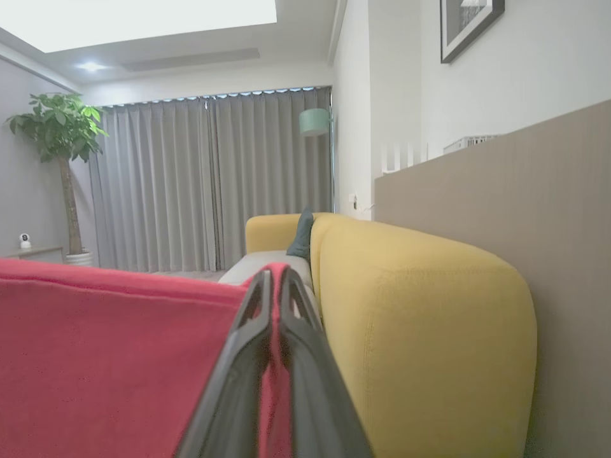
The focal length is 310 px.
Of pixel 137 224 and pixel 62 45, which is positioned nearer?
pixel 62 45

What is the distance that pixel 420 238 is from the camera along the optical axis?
68.7cm

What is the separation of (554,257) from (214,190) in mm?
3642

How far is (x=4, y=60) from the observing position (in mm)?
2581

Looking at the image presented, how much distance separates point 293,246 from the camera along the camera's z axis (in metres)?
2.568

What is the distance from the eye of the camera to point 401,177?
1.348 meters

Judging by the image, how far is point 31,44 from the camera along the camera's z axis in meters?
2.660

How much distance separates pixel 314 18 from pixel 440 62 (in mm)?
1876

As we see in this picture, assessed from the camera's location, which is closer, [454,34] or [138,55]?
[454,34]

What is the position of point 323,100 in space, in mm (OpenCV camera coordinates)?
(199, -1475, 3785)

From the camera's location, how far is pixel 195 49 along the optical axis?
326.1 centimetres

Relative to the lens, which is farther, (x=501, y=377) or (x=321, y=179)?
(x=321, y=179)

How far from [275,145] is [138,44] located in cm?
170.4

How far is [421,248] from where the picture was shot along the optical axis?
1.986 ft

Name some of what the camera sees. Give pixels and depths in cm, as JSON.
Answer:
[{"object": "wood panel", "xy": [565, 223], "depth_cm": 51.0}, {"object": "dark cushion", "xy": [303, 235], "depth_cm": 249.3}]

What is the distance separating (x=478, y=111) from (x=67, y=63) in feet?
13.013

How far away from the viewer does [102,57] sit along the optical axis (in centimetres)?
317.2

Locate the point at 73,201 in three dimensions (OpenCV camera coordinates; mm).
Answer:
(-2468, -298, 3114)
